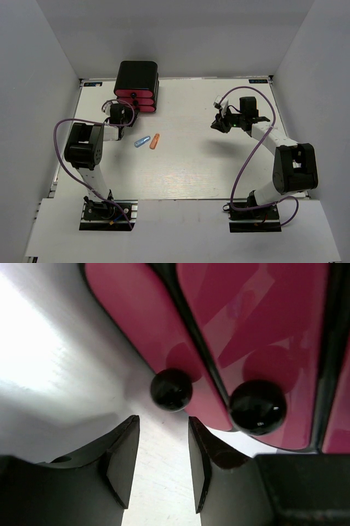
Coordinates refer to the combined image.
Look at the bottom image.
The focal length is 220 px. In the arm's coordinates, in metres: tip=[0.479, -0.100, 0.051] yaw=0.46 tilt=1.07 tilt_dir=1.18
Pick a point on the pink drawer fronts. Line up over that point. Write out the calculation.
Pink drawer fronts: at (136, 323)
Spot straight below the gripper: (127, 410)
Gap right in the image ≈ -0.015 m (measured in the arm's xy plane; from this camera angle, the point appears right of the landing spot)
Gap up in the image ≈ 0.063 m
Image right, in the arm's axes = (cos(yaw), sin(yaw)) = (cos(0.46), sin(0.46)) = (0.896, 0.444)
Image up, in the arm's axes = (-sin(yaw), cos(yaw)) = (-0.444, 0.896)
Move = gap right × image right + gap up × image up = -0.015 × (0.896, 0.444) + 0.063 × (-0.444, 0.896) = (-0.041, 0.050) m
Target = tip + move = (0.479, -0.100) + (-0.041, 0.050) = (0.438, -0.050) m
Length of the move = √((-0.041)² + 0.050²) = 0.065 m
Lined up before the move (within 0.02 m)? 0.065 ≥ 0.02, so no
